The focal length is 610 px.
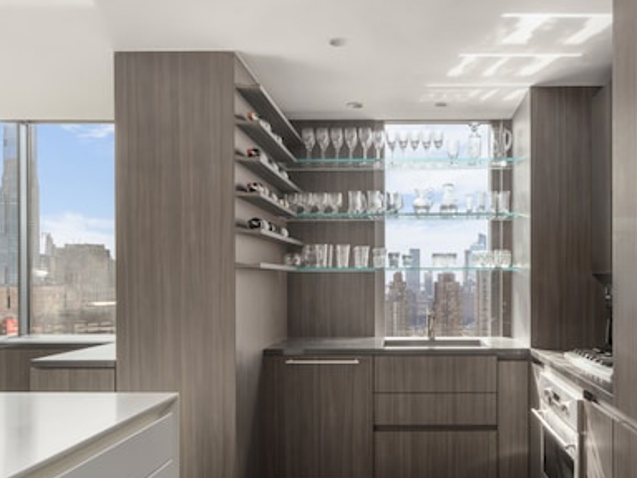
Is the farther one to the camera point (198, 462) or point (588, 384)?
point (198, 462)

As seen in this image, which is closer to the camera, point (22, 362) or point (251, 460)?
point (251, 460)

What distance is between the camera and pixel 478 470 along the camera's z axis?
3.72 meters

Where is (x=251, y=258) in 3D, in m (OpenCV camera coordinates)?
(-0.39, 0.12, 3.72)

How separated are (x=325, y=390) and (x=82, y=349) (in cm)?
172

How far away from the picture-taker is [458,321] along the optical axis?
458 cm

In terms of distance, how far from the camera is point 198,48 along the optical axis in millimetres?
3392

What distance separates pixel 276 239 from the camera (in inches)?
169

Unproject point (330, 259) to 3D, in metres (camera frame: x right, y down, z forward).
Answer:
(0.10, 0.15, 4.45)

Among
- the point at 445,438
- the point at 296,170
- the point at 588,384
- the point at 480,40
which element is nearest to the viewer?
the point at 588,384

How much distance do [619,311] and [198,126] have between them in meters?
2.31

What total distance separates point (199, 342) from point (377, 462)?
1.41 m

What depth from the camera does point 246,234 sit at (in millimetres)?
3606

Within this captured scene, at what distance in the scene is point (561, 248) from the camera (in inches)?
151

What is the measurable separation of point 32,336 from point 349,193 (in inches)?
107

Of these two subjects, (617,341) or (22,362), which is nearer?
(617,341)

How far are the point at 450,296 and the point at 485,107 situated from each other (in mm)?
1405

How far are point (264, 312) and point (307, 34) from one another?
1.76 meters

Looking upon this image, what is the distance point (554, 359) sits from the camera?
3.14 meters

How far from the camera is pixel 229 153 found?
11.1ft

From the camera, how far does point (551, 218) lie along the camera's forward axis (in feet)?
12.6

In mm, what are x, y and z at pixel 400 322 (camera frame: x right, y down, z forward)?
(633, 644, 4638)

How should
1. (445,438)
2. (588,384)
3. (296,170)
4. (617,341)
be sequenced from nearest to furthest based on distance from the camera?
1. (617,341)
2. (588,384)
3. (445,438)
4. (296,170)
